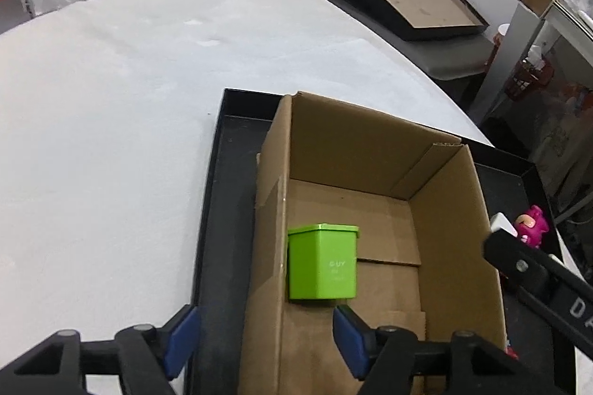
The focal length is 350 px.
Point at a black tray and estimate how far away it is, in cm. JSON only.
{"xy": [509, 179], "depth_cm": 35.8}
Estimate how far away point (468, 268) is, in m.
0.213
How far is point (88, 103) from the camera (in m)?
0.312
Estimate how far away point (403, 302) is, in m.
0.256
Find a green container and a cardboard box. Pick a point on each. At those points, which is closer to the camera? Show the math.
Green container: pixel (321, 251), depth ≈ 21.4 cm
Cardboard box: pixel (335, 162), depth ≈ 26.4 cm
Depths: 21.4 < 26.4
Closer: green container
